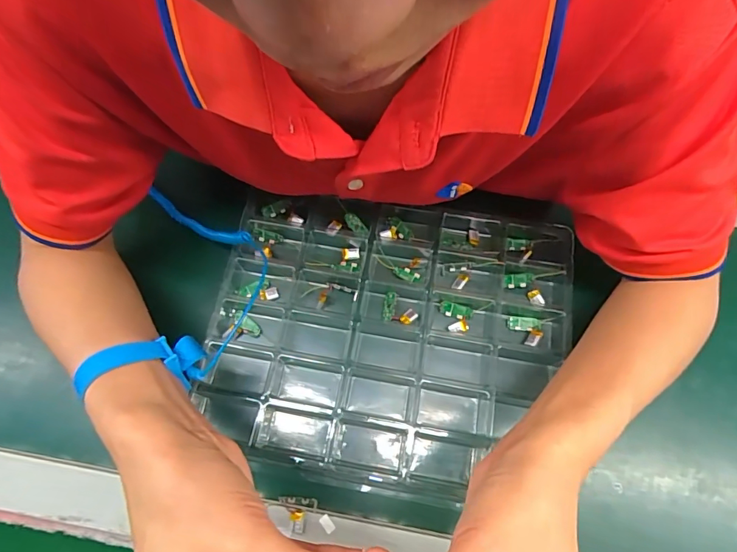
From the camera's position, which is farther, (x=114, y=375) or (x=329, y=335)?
(x=329, y=335)

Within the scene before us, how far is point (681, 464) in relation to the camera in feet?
1.12

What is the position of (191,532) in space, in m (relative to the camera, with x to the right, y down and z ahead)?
(-0.070, 0.101, 0.174)

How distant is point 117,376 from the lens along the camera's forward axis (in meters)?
0.24

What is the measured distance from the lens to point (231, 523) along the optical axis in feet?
0.59

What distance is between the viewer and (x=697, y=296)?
311 millimetres

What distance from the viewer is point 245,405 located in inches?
14.99

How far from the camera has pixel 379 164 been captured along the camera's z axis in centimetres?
26.9

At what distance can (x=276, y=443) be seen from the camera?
33.3 cm

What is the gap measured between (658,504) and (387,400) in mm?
216

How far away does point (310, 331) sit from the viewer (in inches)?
15.13

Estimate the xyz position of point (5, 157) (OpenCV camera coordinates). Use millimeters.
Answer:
(-221, -72, 269)

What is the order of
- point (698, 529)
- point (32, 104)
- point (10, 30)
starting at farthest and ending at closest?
point (698, 529), point (32, 104), point (10, 30)

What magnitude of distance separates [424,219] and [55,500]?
367 millimetres

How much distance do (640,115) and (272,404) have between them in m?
0.31

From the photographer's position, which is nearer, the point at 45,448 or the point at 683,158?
the point at 683,158

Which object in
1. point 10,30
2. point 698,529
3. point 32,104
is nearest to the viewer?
point 10,30

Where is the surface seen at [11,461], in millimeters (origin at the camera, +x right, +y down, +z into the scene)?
(-279, 145, 346)

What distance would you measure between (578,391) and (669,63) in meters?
0.17

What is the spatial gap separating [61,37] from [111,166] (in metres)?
0.09

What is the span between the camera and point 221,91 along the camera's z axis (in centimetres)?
23.6

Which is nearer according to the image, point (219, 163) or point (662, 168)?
point (662, 168)

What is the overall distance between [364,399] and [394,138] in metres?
0.21
